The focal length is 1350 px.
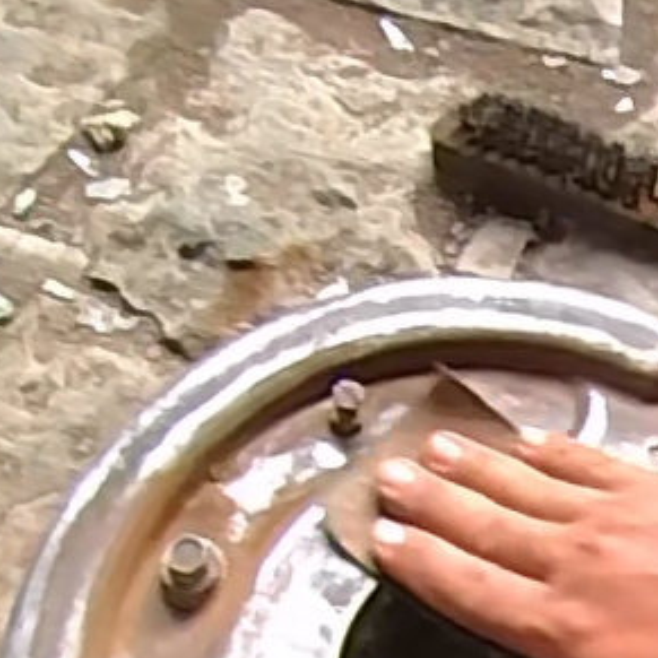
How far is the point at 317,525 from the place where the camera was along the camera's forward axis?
1.553ft

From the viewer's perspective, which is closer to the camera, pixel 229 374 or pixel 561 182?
pixel 229 374

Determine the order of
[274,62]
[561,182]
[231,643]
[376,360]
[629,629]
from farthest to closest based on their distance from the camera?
[274,62], [561,182], [376,360], [231,643], [629,629]

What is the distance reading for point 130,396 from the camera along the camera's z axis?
1.984ft

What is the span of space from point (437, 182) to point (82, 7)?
21.6 cm

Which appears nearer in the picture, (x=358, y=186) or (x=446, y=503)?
(x=446, y=503)

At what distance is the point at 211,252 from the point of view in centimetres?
63.1

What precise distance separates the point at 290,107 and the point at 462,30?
0.10 m

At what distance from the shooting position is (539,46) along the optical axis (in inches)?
27.64

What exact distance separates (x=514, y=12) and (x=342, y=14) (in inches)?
3.64

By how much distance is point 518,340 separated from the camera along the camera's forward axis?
504 mm

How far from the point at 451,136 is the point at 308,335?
181 mm

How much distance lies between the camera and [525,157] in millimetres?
628

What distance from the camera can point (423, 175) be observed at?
2.154 feet

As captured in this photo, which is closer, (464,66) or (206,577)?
(206,577)

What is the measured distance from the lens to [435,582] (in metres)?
0.45

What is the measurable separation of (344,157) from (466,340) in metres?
0.18

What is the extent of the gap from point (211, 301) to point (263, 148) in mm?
89

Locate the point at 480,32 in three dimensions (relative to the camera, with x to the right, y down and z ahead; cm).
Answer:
(8.1, -15.8, 70.8)

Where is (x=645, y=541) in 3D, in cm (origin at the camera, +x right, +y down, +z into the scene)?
(9.6, 6.4, 41.1)

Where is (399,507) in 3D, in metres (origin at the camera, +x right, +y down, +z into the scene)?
(0.024, 0.061, 0.468)

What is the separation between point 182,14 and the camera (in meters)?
0.72

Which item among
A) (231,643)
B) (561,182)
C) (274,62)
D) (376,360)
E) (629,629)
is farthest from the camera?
(274,62)
